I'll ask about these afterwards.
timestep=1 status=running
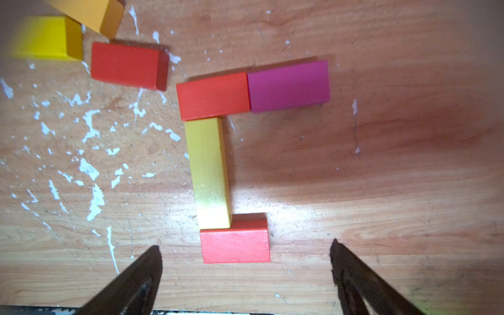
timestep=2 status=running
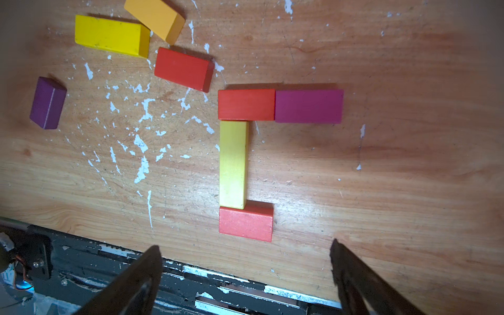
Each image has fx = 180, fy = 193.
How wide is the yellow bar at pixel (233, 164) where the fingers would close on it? 1.2 inches
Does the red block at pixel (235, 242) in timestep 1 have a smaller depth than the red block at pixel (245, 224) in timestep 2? yes
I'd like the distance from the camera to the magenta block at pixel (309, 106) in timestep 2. 6.5 inches
